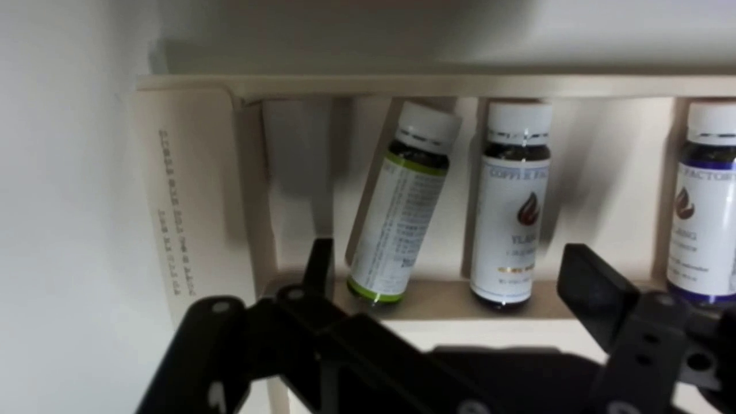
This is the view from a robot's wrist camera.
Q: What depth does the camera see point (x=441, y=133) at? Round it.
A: roughly 0.14 meters
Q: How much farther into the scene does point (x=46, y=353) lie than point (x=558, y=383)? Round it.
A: roughly 0.12 meters
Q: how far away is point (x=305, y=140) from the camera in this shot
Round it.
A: roughly 0.16 meters
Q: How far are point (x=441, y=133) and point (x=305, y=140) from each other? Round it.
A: roughly 0.05 meters
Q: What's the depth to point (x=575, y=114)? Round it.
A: roughly 0.16 meters
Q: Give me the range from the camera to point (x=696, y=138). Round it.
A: roughly 0.15 meters
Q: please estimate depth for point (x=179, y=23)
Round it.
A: roughly 0.15 meters
